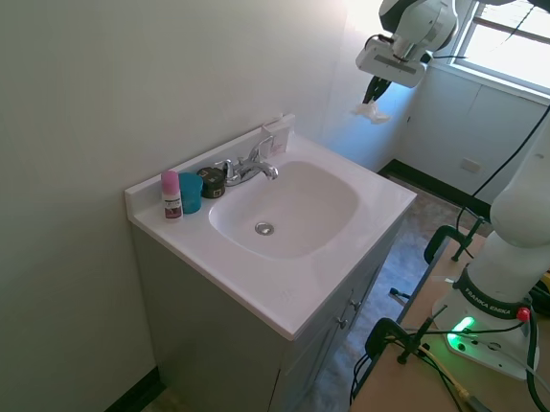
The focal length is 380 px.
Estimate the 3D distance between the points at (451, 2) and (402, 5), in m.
0.144
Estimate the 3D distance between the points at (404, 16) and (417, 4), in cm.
4.4
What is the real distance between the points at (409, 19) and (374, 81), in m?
0.240
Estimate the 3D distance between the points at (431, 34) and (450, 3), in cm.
8.2
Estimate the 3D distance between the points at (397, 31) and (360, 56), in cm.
14.6
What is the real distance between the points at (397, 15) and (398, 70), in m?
0.220
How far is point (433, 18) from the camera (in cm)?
82.4
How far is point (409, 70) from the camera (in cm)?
103.3
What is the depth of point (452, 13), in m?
0.831
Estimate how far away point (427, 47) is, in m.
0.879
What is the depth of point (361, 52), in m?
0.991
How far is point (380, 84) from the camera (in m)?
1.059
